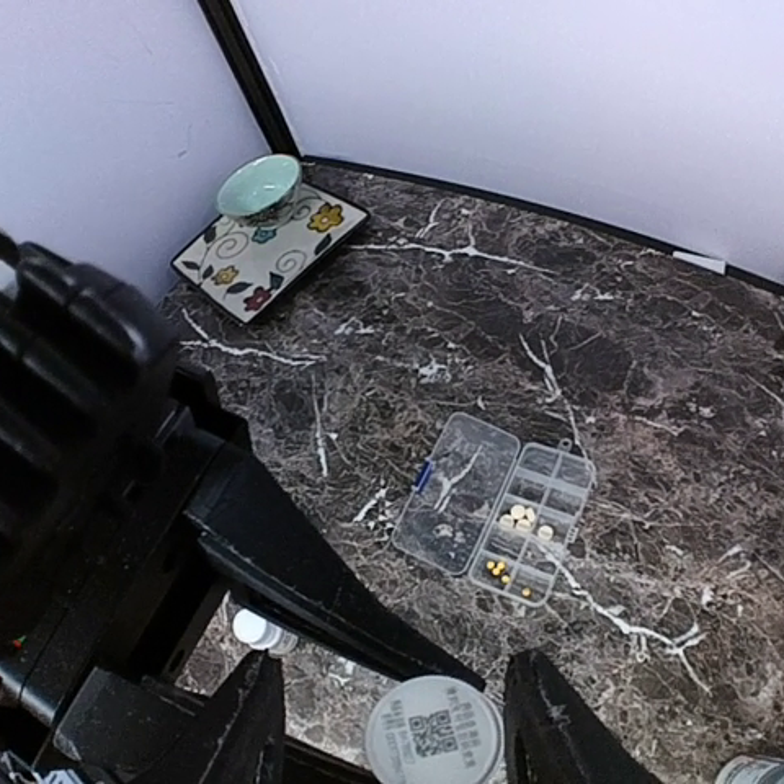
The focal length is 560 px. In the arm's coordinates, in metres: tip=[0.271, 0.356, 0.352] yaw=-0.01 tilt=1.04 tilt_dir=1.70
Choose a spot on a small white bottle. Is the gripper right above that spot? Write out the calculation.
Small white bottle: at (249, 629)
Where the gripper would land: (398, 679)
Error right in the image ≈ -0.180 m
Error up in the image ≈ 0.055 m
Image right, in the arm's axes = (cos(yaw), sin(yaw)) = (cos(-0.01), sin(-0.01)) = (1.000, -0.010)
Image up, in the arm's axes = (-sin(yaw), cos(yaw)) = (0.010, 1.000)
Move = error right × image right + error up × image up = -0.180 × (1.000, -0.010) + 0.055 × (0.010, 1.000) = (-0.179, 0.057) m
New position = tip + move = (0.271, 0.356) + (-0.179, 0.057) = (0.092, 0.413) m
Distance to move = √((-0.179)² + 0.057²) = 0.188 m
Lined up (within 0.02 m)? 0.188 ≥ 0.02, so no
